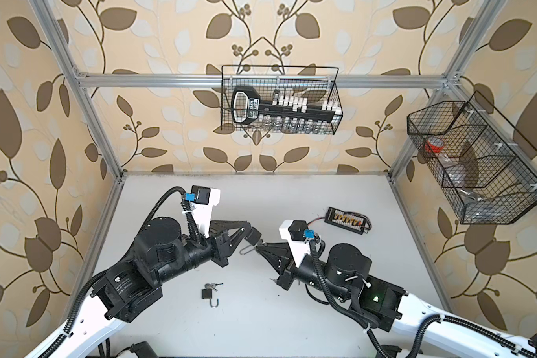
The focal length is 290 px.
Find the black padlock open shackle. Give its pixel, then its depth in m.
(206, 293), 0.896 m
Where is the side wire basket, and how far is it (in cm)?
(491, 174), 74.2 cm
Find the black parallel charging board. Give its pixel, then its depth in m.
(352, 221), 1.055 m
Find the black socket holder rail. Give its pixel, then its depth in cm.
(247, 107), 86.0 cm
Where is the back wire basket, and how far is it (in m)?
(272, 98), 0.832 m
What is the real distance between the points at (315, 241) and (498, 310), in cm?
62.7
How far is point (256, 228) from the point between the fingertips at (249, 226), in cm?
1.9
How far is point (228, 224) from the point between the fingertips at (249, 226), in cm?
5.3
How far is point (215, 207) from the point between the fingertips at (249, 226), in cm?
9.7
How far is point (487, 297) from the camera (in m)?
0.804
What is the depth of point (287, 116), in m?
0.881
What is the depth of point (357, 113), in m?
1.038
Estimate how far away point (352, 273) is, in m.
0.482
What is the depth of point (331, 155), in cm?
119.7
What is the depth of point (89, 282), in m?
0.459
